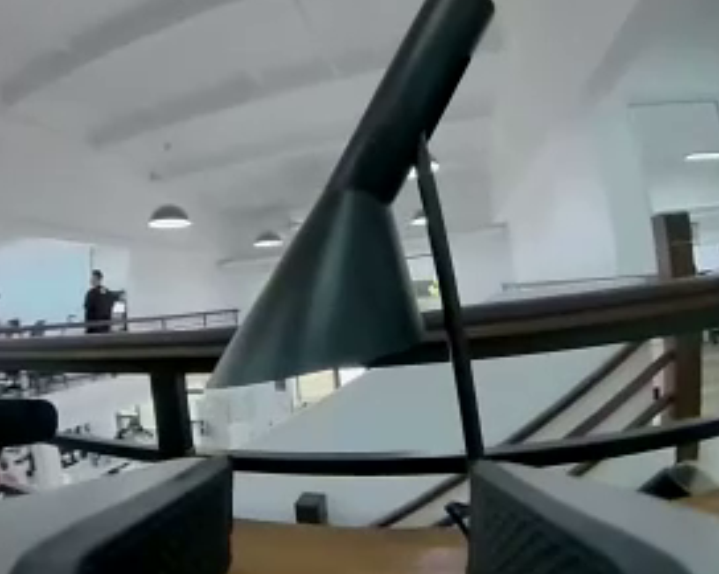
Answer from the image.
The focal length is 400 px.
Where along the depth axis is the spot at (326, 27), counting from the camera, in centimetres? 352.5 cm
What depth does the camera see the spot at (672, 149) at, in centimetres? 280.2 cm
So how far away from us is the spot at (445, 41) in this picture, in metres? 0.232 m
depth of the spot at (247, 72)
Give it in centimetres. 407.8 cm
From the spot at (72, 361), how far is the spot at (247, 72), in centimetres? 428.6 cm
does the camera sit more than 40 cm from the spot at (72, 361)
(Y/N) Y
